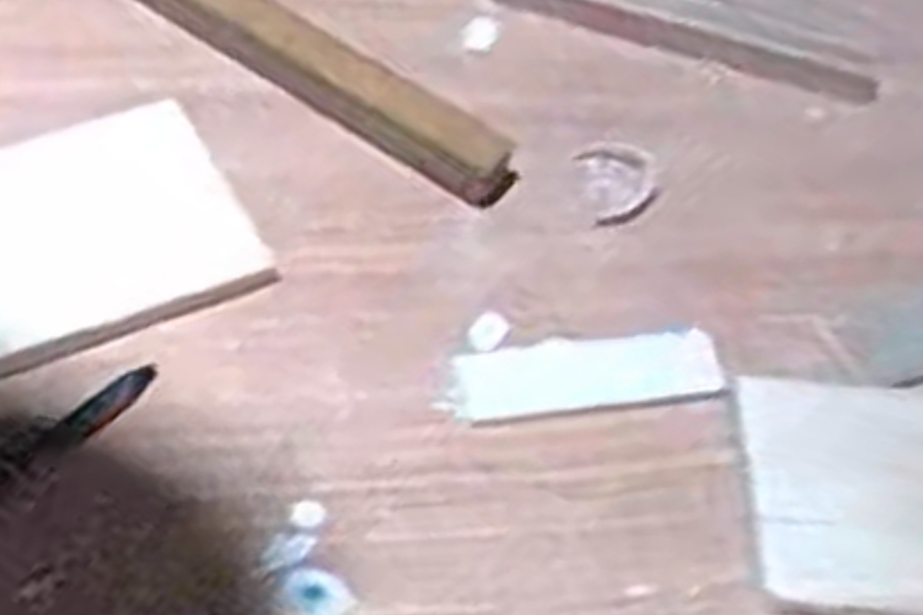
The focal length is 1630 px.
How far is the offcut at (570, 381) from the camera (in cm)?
47.1
